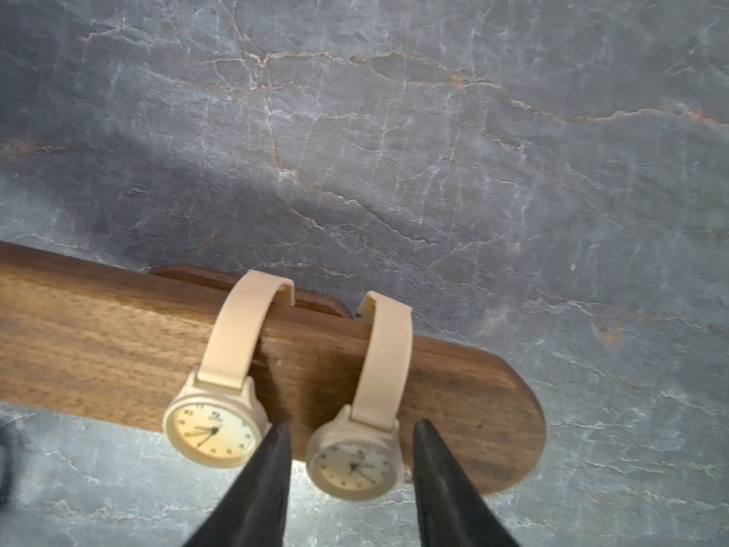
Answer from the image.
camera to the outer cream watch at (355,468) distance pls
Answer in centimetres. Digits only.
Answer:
10.2
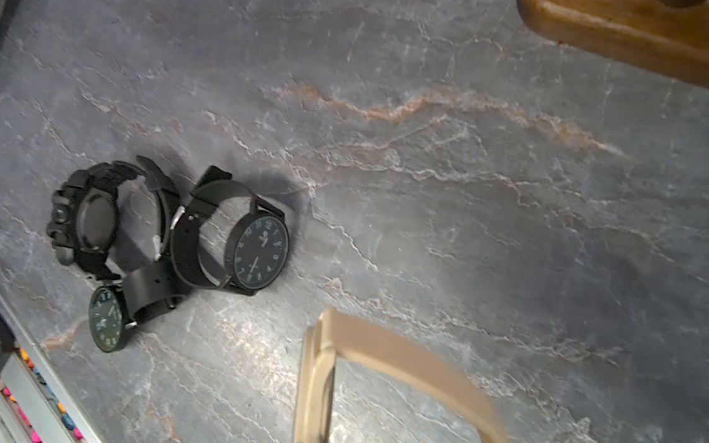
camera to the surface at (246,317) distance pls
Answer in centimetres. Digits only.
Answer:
23.9
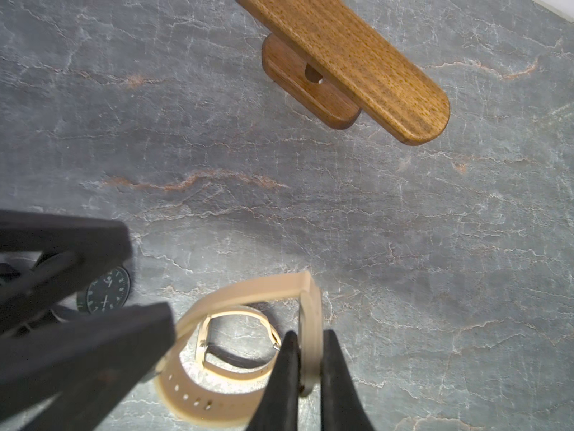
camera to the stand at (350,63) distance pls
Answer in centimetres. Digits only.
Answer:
19.6
